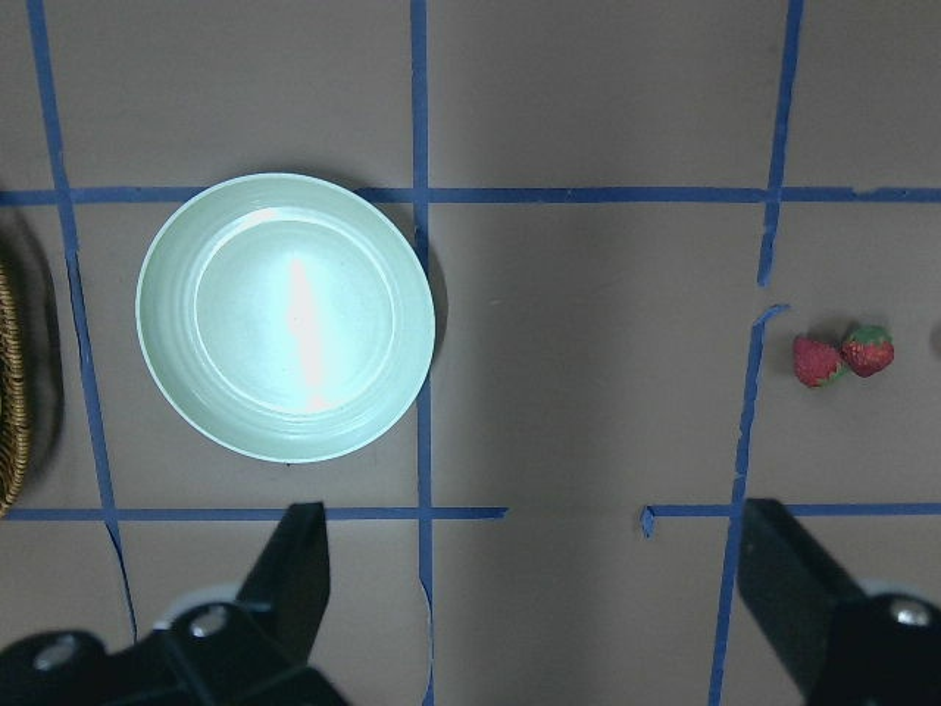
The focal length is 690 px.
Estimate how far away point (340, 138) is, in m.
0.452
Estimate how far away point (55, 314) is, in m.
0.478
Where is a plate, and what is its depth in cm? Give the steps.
Location: (285, 312)
Endpoints: (137, 317), (433, 317)
Apparent size = 433 - 137 = 296 px
True size ~ 19.5 cm
Depth = focal length * true size / apparent size = 690 * 19.5 / 296 = 45.5 cm
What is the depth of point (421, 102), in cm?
44.7
